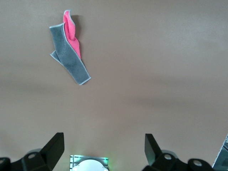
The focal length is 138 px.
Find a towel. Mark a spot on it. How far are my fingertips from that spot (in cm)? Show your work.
Where the fingertips would meet: pixel (105, 136), depth ≈ 16.4 cm
Towel: pixel (69, 57), depth ≈ 53.7 cm
Ahead = object depth - fingertip depth = 53.7 - 16.4 = 37.3 cm
Right of the fingertips ≈ -16.6 cm
Down from the fingertips ≈ -17.2 cm
Straight-line distance = sqrt(ahead^2 + right^2 + down^2) = sqrt(37.3^2 + (-16.6)^2 + (-17.2)^2) = 44.3 cm
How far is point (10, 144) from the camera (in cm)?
66.5
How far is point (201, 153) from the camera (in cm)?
71.5
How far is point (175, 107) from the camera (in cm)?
62.7
